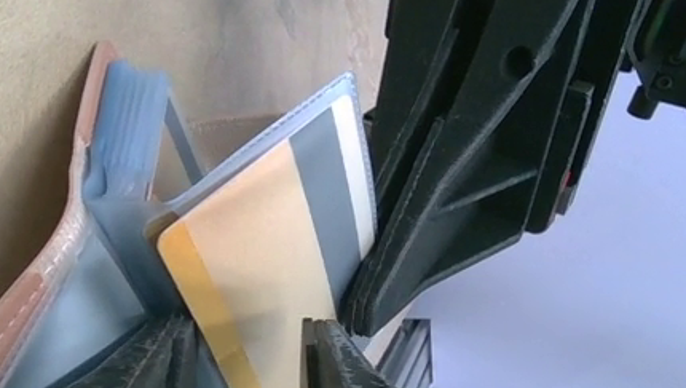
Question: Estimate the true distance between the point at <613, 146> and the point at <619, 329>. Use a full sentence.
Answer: The direct distance between the point at <613, 146> and the point at <619, 329> works out to 18.5cm.

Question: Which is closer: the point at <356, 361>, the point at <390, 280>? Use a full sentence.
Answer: Checking the point at <356, 361> against the point at <390, 280>, the one with less depth is the point at <356, 361>.

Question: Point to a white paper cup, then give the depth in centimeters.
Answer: No white paper cup in view, so I can't say.

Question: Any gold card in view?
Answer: yes

